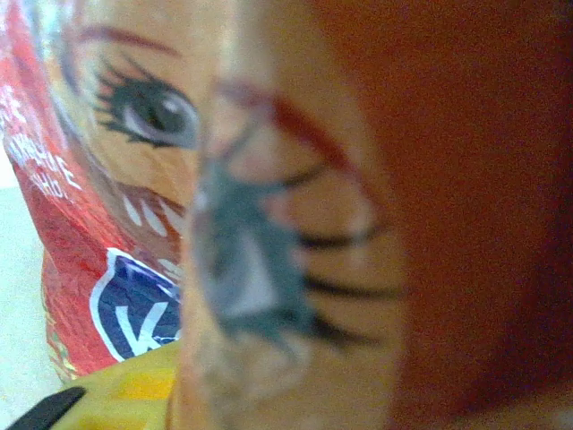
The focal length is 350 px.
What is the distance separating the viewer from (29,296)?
181 millimetres

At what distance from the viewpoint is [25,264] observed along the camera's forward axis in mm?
183

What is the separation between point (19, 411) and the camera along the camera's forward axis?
0.167 meters

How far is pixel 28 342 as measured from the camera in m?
0.176

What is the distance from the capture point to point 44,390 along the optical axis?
17.7 cm
